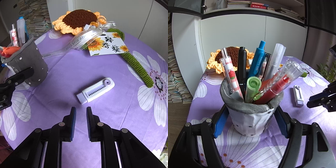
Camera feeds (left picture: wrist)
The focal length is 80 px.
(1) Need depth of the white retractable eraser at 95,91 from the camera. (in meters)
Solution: 0.146 m
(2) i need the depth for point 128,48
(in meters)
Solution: 0.229 m
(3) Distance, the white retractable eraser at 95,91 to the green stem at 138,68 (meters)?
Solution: 0.133 m
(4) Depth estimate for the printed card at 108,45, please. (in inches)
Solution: 7.4 in
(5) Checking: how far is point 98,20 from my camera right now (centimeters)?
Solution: 17.6 cm
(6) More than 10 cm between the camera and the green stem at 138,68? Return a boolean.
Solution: true
